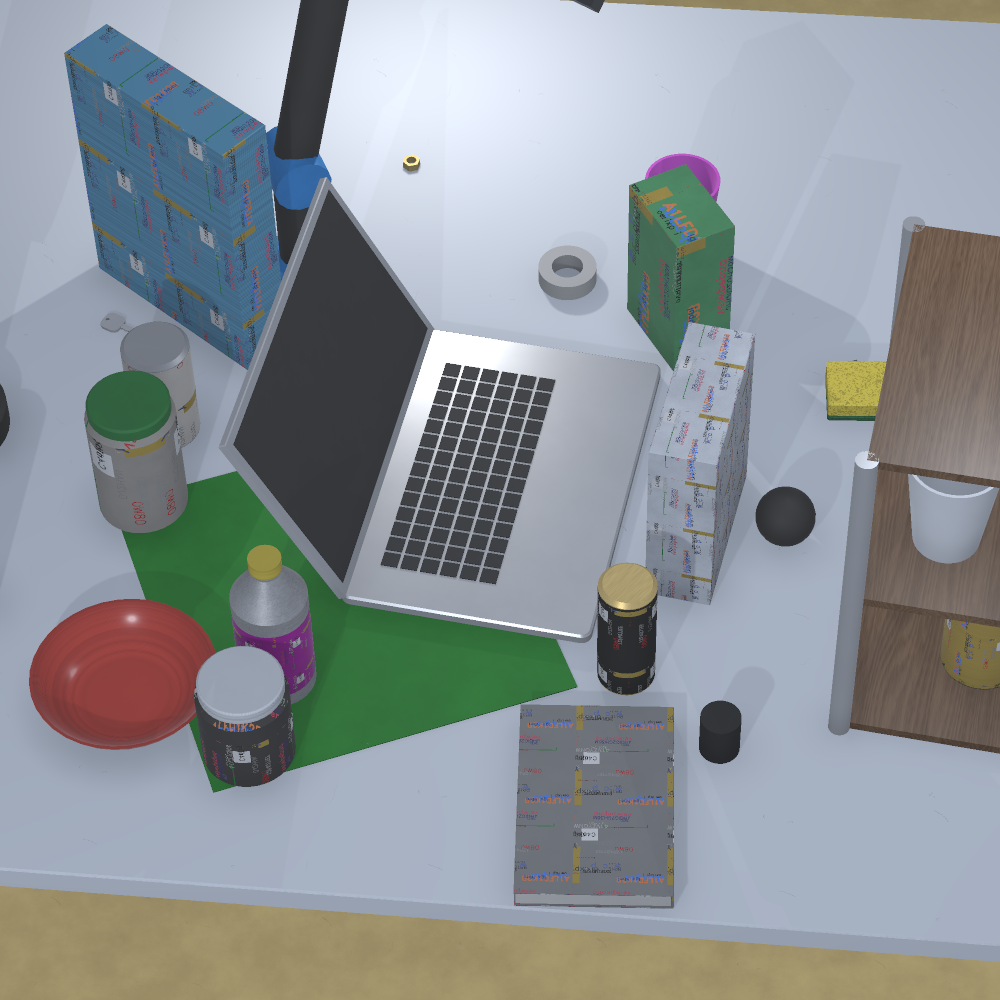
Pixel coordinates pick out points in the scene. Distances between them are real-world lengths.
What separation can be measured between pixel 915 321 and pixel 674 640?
16.52 inches

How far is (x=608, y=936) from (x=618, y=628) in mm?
1019

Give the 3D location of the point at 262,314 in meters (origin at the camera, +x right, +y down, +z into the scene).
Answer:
(-0.234, -0.183, 3.125)

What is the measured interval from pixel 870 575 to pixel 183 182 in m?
0.774

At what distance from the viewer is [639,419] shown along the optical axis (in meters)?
3.089

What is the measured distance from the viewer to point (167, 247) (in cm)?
312.1

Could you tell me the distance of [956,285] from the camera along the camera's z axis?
106.61 inches

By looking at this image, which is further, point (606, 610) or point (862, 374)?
point (862, 374)

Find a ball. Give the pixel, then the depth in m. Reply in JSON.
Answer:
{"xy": [785, 516], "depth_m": 2.958}

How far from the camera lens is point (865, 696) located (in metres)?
2.873

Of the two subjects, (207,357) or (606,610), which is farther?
(207,357)

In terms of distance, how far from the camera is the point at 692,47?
3455mm

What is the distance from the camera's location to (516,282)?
323.0 cm

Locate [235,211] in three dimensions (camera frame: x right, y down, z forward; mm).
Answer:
(-250, -272, 2997)

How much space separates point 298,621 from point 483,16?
94.9 centimetres

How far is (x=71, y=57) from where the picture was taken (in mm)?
3026

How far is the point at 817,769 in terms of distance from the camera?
2.833 m

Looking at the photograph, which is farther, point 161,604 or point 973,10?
point 973,10
